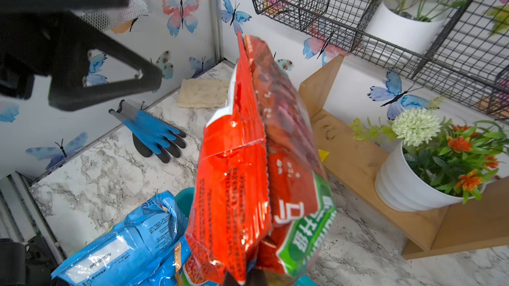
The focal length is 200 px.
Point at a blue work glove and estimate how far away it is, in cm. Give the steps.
Pixel: (158, 138)
Edges: (120, 120), (180, 152)
Size in pixels = sqrt((180 - 120)^2 + (152 - 120)^2) = 68 px
Physical size: about 19.9 cm
Depth = focal length * physical size / size in pixels = 200 * 19.9 / 68 = 58.5 cm
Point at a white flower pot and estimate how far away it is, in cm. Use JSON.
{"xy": [403, 191], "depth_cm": 35.3}
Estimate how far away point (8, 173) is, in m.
0.51
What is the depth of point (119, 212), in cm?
47.1
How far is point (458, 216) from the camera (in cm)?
37.3
